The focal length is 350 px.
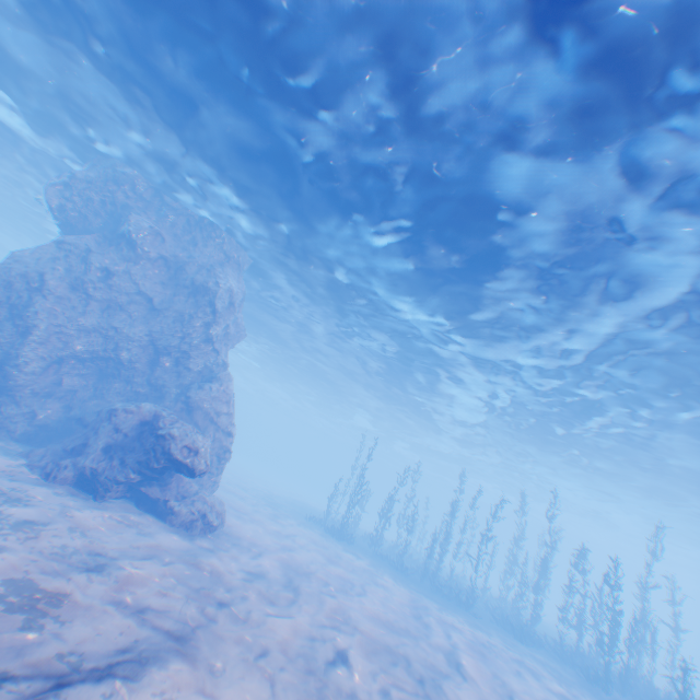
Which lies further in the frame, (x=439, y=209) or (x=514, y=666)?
(x=514, y=666)

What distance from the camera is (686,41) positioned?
20.7 ft

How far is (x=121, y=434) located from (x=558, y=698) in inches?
691

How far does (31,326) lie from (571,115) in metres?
18.2

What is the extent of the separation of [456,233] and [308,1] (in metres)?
7.59

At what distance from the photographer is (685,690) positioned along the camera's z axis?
1354 centimetres

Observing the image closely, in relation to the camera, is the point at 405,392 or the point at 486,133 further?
the point at 405,392

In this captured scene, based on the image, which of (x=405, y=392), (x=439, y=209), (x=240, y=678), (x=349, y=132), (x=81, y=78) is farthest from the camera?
(x=405, y=392)

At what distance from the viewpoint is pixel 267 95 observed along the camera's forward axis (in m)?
10.7

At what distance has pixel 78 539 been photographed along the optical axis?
7.89m

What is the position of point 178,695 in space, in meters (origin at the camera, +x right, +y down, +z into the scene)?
(-2.40, 4.83, 4.90)

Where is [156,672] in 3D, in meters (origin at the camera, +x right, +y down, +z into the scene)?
(-2.83, 4.72, 5.13)

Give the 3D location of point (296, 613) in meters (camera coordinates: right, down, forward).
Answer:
(-1.41, 7.00, 9.32)

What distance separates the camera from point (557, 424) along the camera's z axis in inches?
951

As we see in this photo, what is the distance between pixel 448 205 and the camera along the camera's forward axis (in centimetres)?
1159

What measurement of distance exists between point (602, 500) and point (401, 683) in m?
39.5

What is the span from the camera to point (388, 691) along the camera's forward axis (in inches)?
296

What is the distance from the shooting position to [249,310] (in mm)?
29094

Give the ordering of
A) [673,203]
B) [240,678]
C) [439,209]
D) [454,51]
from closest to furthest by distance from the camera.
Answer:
[240,678] < [454,51] < [673,203] < [439,209]

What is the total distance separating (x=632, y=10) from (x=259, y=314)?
26.2 metres

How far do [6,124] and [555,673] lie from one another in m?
37.8

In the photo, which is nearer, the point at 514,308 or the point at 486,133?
the point at 486,133

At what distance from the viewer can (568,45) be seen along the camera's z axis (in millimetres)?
6992
